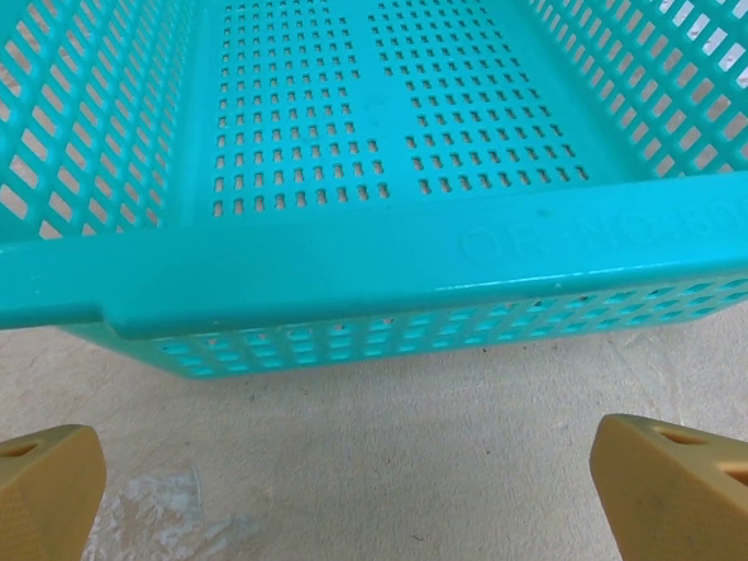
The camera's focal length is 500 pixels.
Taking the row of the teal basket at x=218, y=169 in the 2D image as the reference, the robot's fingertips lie below it.
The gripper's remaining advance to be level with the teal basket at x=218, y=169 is 15.0 cm.
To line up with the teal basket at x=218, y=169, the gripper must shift left.
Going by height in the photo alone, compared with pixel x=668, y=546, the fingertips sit higher.
